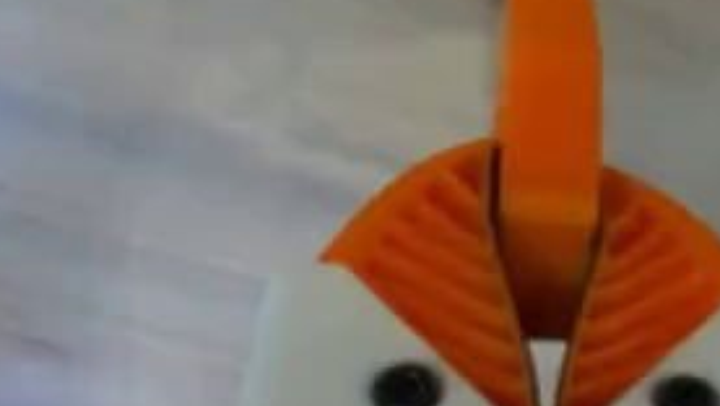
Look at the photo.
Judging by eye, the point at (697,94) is 290 millimetres from the camera.
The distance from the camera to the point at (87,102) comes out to 325 millimetres.
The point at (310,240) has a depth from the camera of 340 millimetres.
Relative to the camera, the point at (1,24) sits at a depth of 315 millimetres.
